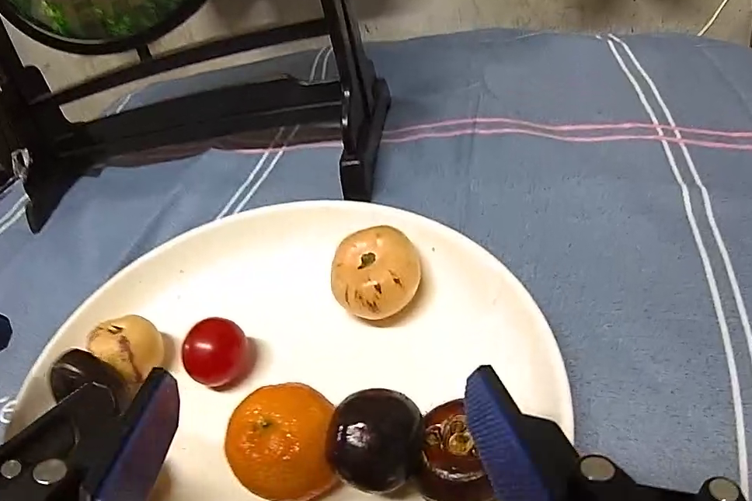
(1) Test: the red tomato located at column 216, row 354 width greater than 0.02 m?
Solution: yes
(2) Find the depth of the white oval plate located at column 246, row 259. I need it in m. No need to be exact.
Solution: I'd say 0.27 m.
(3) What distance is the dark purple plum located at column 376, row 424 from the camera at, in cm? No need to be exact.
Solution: The depth is 14 cm.
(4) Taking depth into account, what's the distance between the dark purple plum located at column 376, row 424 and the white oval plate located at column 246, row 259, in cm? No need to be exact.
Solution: 15 cm
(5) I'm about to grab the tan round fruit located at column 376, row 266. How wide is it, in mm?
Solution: Best guess: 41 mm.
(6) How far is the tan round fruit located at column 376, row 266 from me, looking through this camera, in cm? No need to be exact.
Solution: I'd say 21 cm.
